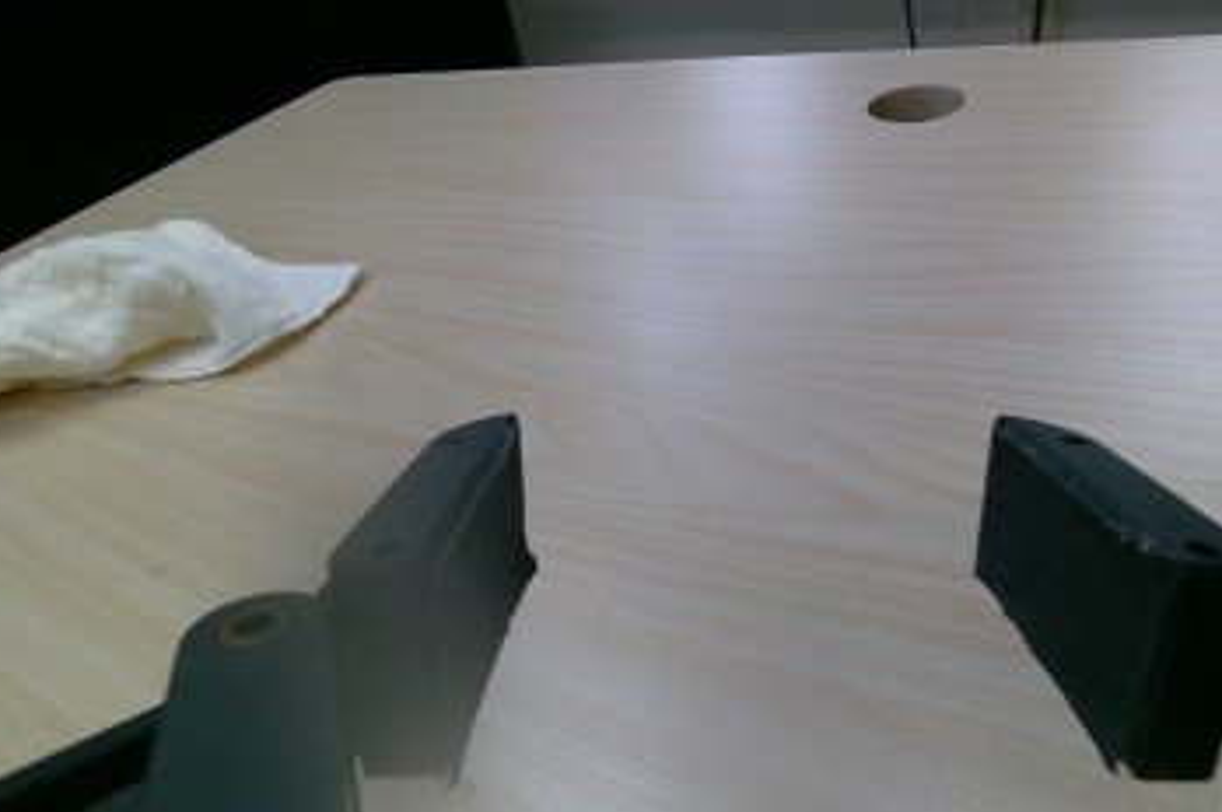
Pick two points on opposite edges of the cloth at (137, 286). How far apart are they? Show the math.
Actual size: about 7.0 cm
Endpoints: (126, 232), (159, 383)
Size in pixels = sqrt((159 - 126)^2 + (383 - 232)^2) = 155 px
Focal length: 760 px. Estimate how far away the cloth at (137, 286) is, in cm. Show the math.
Depth = focal length * actual size / size in pixels = 760 * 7.0 / 155 = 34.3 cm
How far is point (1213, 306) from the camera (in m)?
0.23
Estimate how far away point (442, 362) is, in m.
0.30
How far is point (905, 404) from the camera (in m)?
0.23
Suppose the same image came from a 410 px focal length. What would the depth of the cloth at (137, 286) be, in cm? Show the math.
Depth = focal length * actual size / size in pixels = 410 * 7.0 / 155 = 18.5 cm
